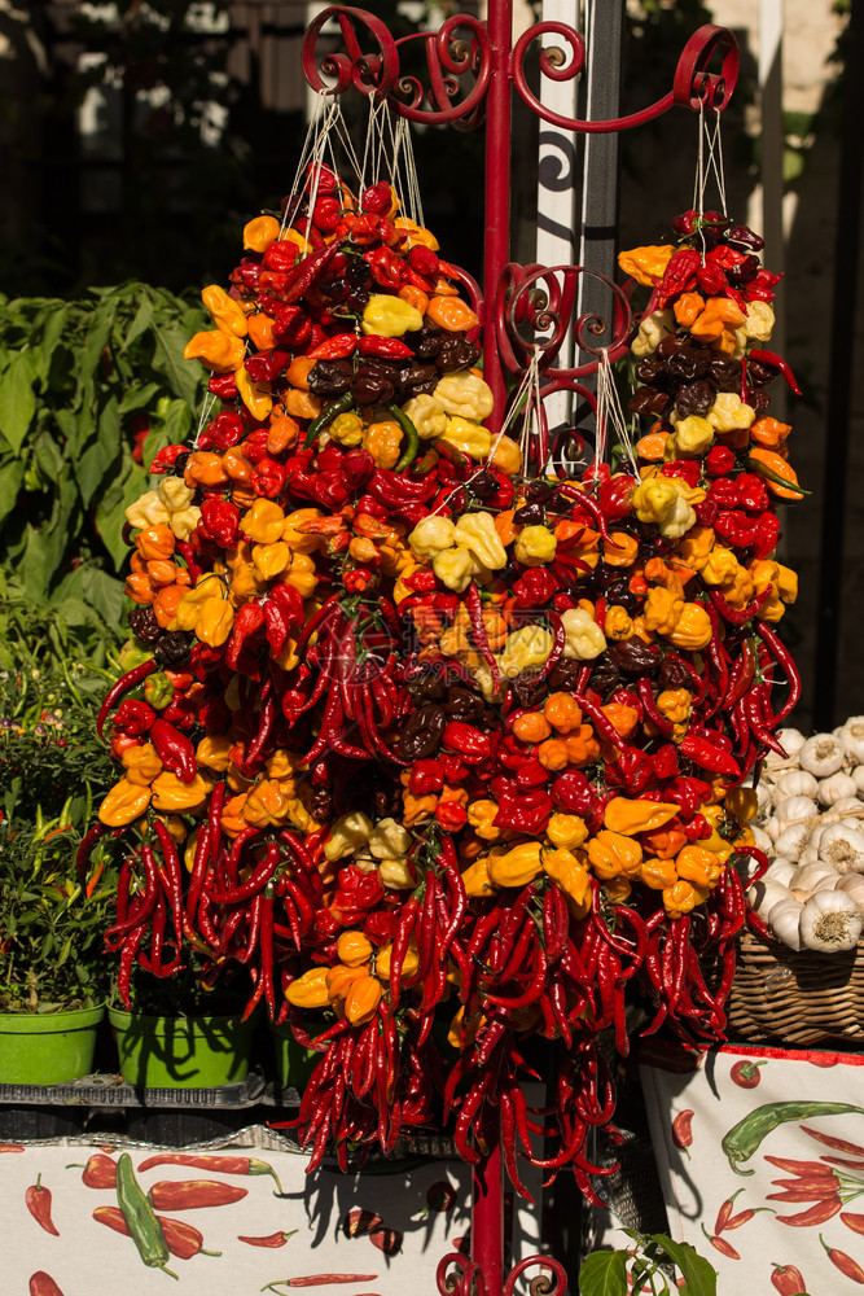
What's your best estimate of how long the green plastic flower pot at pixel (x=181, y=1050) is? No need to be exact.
0.1 m
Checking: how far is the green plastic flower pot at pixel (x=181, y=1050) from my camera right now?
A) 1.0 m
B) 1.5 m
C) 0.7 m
B
